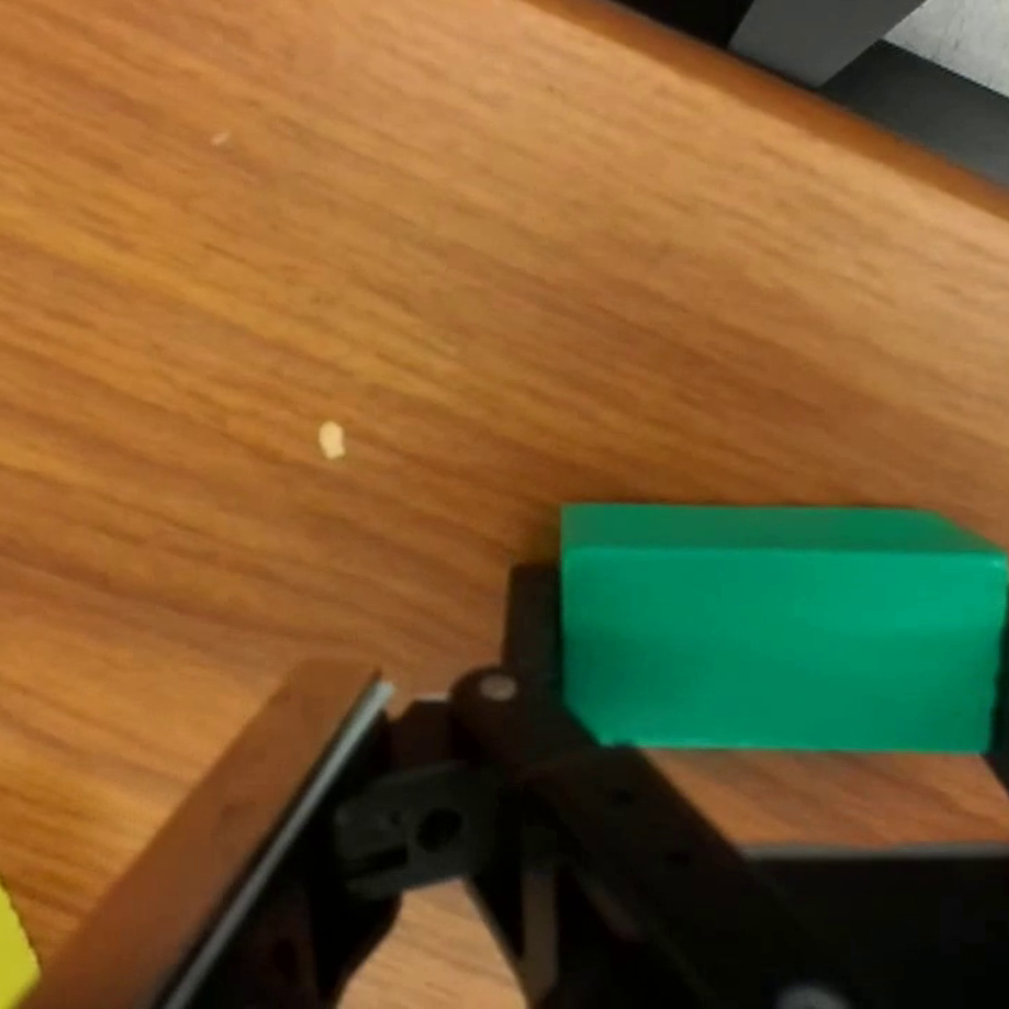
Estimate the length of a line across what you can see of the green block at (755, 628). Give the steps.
Real size ≈ 6.1 cm
Opposite edges: (561, 625), (1004, 632)
Size in pixels = √((1004 - 561)² + (632 - 625)²) = 443 px
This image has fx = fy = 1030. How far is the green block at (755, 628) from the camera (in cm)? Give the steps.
Distance from the camera = focal length · real size / size in pixels = 1030 · 6.1 / 443 = 14.2 cm
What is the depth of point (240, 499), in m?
0.173
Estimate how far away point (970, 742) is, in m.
0.146
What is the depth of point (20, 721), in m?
0.182
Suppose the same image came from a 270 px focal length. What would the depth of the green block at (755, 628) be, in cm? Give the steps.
Distance from the camera = focal length · real size / size in pixels = 270 · 6.1 / 443 = 3.7 cm
